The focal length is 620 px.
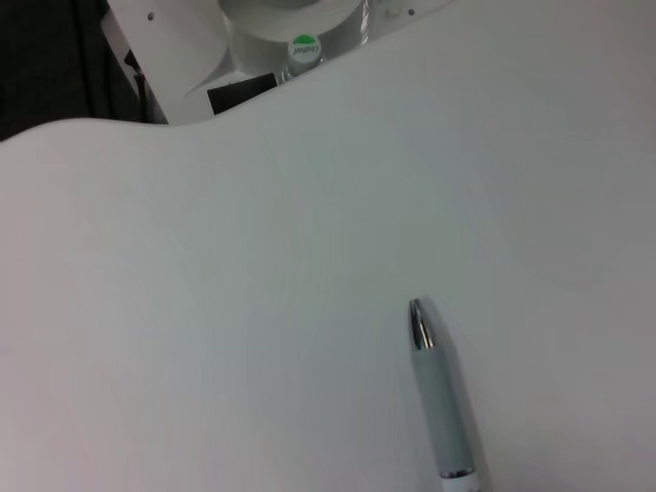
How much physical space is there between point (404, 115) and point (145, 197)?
0.314ft

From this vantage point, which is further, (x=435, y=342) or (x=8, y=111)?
(x=8, y=111)

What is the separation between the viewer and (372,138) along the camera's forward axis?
22.1 cm

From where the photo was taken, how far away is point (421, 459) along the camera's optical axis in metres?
0.203

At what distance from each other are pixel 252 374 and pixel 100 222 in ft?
0.242

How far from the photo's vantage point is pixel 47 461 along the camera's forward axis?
0.664 feet

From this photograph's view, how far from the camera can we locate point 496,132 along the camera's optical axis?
222 mm

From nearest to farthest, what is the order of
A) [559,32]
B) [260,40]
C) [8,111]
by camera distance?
[559,32]
[260,40]
[8,111]

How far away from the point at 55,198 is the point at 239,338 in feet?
0.263

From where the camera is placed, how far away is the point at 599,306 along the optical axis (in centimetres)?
21.3

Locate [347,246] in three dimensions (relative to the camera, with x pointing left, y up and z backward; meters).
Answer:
(-0.005, 0.000, -0.215)

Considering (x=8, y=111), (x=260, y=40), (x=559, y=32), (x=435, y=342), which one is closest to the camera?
(x=435, y=342)

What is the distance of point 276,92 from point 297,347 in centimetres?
9.1

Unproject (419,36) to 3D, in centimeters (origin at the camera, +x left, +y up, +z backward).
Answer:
(-3.1, 7.7, -22.7)

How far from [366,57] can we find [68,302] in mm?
134

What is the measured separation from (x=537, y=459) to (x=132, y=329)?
0.140 meters

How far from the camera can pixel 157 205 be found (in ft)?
0.709

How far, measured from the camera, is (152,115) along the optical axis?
0.844m

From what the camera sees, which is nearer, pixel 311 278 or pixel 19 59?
pixel 311 278

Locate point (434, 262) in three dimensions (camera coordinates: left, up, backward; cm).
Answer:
(-3.4, -0.5, -21.4)

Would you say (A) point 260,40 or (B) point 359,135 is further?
(A) point 260,40

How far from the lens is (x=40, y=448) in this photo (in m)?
0.203

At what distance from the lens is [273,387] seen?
8.15 inches
